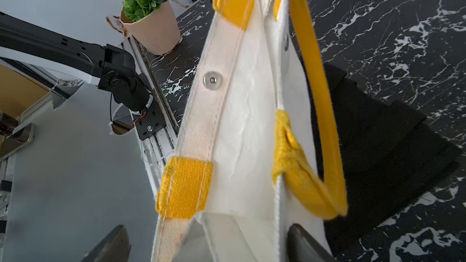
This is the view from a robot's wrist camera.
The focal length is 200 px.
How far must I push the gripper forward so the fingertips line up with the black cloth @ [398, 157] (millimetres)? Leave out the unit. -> 166
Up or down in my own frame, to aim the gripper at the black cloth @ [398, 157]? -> down
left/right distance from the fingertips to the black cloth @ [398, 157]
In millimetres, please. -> 264 to the right
